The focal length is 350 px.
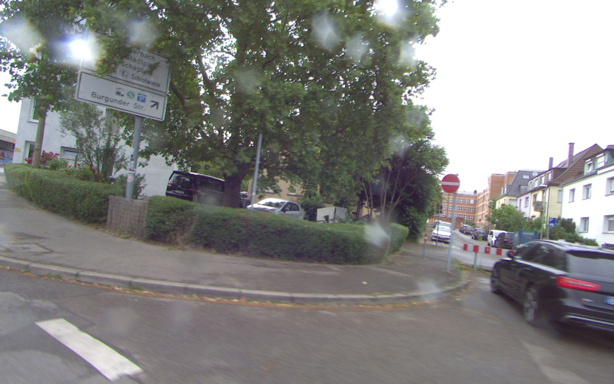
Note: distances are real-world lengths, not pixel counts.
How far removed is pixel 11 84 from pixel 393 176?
22.4 meters

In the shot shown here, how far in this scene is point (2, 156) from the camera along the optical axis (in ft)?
219

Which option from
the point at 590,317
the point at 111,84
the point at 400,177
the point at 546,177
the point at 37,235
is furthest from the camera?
the point at 546,177

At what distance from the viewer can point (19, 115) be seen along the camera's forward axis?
21387 mm

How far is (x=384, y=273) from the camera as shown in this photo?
27.7ft

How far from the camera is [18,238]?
6973 mm

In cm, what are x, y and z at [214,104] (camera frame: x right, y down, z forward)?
(-232, -209, 892)

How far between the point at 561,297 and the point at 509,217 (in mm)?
51376

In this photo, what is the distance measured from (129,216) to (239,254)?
2.84 meters

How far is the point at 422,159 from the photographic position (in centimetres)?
2295

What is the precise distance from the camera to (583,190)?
33214 mm

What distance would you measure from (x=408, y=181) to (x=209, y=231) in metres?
19.9

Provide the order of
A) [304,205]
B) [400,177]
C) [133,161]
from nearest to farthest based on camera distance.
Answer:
[133,161]
[400,177]
[304,205]

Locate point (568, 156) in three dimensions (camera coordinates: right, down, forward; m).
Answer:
(35.27, -4.63, 46.44)

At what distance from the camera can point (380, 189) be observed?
28.2 m

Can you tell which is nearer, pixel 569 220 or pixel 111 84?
pixel 111 84

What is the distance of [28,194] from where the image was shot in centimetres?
1217

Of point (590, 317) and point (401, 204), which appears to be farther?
point (401, 204)

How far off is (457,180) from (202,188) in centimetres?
1140

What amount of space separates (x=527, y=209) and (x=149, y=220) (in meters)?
57.6

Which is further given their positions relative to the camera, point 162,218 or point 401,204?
point 401,204

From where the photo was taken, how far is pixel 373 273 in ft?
27.1

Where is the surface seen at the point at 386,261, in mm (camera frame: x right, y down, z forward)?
(2652, 2245, 11614)
